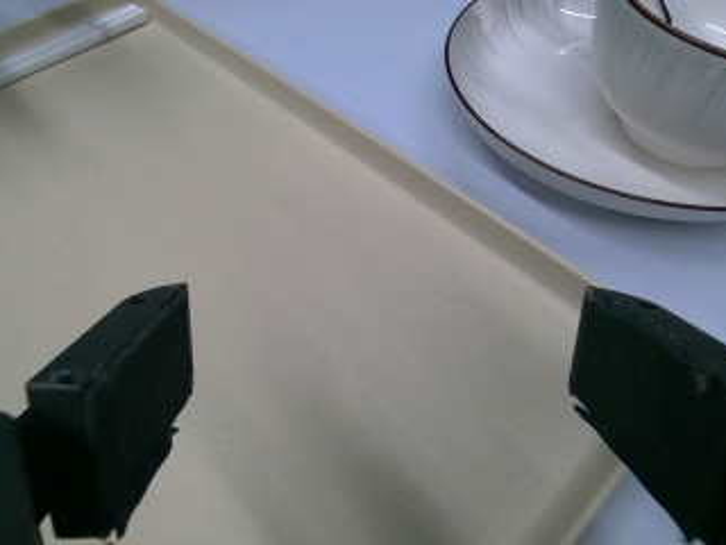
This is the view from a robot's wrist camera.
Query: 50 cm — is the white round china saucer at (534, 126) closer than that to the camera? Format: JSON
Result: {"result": true}
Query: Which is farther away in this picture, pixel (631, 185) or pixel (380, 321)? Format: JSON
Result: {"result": "pixel (631, 185)"}
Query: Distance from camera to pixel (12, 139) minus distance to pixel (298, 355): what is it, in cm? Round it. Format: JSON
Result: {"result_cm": 7}
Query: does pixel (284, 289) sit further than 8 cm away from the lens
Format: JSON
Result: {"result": true}
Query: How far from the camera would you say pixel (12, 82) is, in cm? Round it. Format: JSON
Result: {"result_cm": 27}
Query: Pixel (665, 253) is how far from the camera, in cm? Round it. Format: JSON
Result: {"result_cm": 21}
